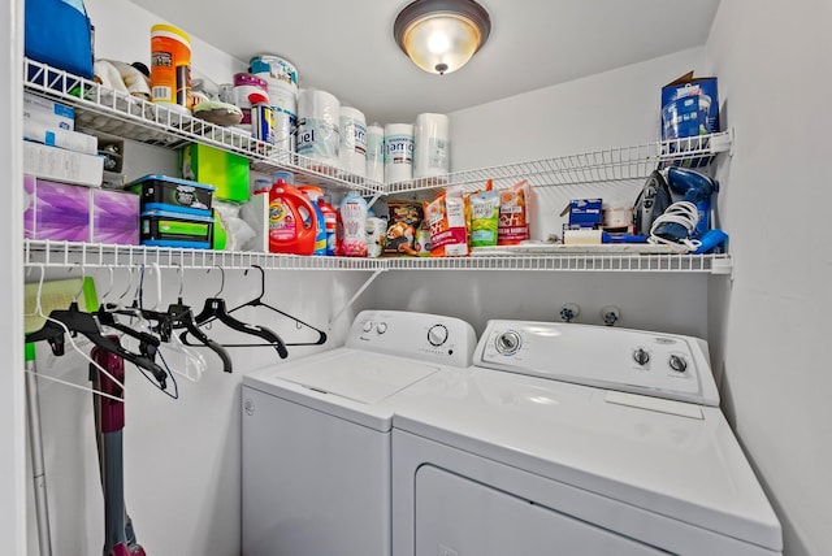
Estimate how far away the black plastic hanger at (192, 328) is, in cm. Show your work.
Endpoints: (170, 304), (229, 373)
Physical size ≈ 26.3 cm
Apparent size = √((229 - 170)² + (373 - 304)²) = 91 px
Focal length ≈ 360 px
Depth = focal length × physical size / apparent size = 360 × 26.3 / 91 = 104.0 cm
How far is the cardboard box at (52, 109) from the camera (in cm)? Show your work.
Endpoints: (23, 104), (74, 119)
Physical size ≈ 12.1 cm
Apparent size = √((74 - 23)² + (119 - 104)²) = 53 px
Depth = focal length × physical size / apparent size = 360 × 12.1 / 53 = 82.2 cm
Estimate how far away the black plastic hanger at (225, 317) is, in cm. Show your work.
Endpoints: (181, 333), (287, 347)
Physical size ≈ 34.8 cm
Apparent size = √((287 - 181)² + (347 - 333)²) = 107 px
Depth = focal length × physical size / apparent size = 360 × 34.8 / 107 = 117.1 cm
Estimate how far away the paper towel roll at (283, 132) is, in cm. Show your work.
Endpoints: (283, 108), (286, 151)
Physical size ≈ 16.7 cm
Apparent size = √((286 - 283)² + (151 - 108)²) = 43 px
Depth = focal length × physical size / apparent size = 360 × 16.7 / 43 = 139.8 cm
